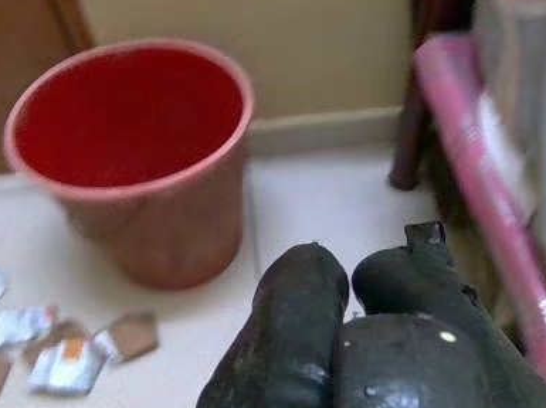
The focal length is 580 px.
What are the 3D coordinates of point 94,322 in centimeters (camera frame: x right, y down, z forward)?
(-25.7, 17.2, 85.8)

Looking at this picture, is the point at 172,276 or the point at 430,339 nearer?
the point at 430,339

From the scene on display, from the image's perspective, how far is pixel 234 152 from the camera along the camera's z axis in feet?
2.390

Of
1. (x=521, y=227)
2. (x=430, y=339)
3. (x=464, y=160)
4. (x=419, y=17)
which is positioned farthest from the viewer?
(x=419, y=17)

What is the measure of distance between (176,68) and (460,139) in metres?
0.411

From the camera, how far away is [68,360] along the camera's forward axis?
0.807m

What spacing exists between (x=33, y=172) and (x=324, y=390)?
0.723 metres

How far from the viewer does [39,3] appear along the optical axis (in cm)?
79.8

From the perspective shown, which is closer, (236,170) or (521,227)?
(521,227)

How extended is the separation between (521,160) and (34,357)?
68.6cm

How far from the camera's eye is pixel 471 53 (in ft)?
2.096

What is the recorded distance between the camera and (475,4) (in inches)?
24.42

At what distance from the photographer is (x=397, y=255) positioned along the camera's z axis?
9.1cm

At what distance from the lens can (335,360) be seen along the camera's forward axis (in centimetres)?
6.3

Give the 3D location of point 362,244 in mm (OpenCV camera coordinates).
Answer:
(140, 62, 886)

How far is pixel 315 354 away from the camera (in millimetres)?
64

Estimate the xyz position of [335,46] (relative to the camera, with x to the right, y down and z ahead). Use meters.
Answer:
(0.094, -0.230, 0.855)

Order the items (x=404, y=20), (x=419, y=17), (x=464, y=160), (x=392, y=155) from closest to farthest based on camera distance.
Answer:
(x=464, y=160) → (x=419, y=17) → (x=404, y=20) → (x=392, y=155)

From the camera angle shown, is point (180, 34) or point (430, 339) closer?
point (430, 339)

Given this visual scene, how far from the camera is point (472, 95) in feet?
1.989

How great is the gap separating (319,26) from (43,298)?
0.568m

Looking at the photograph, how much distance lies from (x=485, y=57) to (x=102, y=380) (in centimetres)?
63.5

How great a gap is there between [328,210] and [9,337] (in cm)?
50.4
